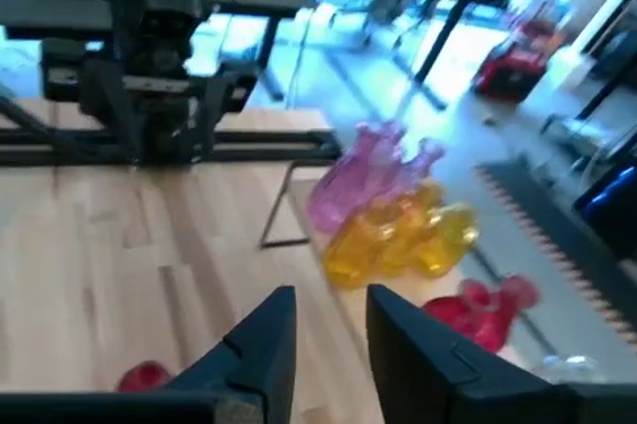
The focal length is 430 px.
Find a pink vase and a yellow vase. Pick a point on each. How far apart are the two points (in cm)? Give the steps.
Pink vase: pixel (361, 176), depth ≈ 49.9 cm
Yellow vase: pixel (440, 248), depth ≈ 51.2 cm
Gap in the image plane ≈ 12.9 cm
Depth gap = 51.2 - 49.9 = 1.3 cm
Total distance = √(gap in the image plane² + depth gap²) = √(12.9² + 1.3²) = 13.0 cm
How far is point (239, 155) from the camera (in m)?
0.839
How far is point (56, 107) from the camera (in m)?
0.783
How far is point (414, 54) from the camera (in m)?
3.638
